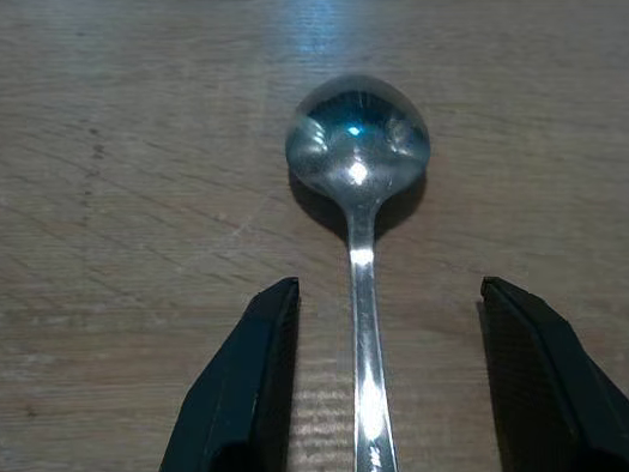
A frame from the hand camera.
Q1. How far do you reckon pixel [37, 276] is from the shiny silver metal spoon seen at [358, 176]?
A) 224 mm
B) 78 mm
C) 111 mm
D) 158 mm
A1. B

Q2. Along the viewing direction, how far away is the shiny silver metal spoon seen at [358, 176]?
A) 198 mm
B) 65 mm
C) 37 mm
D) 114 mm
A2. D

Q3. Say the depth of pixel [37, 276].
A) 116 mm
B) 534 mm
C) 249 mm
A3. A

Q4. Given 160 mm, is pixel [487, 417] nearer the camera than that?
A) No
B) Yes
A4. B

